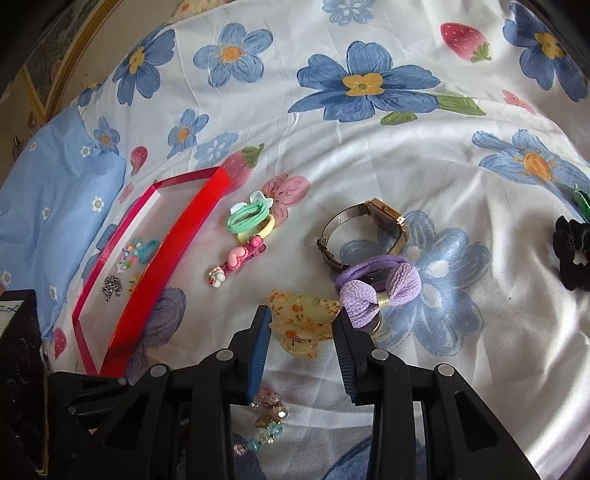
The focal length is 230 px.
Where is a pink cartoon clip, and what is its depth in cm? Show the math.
Location: (238, 255)
Edges: (208, 281), (262, 238)
Apparent size = √((262 - 208)² + (281 - 238)²) = 69 px
Physical size ≈ 5.9 cm
Distance from the camera = focal length × physical size / apparent size = 230 × 5.9 / 69 = 19.7 cm
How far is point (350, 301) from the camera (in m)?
0.12
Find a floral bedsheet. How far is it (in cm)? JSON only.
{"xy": [451, 112], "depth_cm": 21.8}
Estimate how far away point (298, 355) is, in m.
0.12
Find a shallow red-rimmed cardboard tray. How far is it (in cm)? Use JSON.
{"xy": [121, 340], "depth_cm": 15.3}
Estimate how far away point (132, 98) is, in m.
0.40
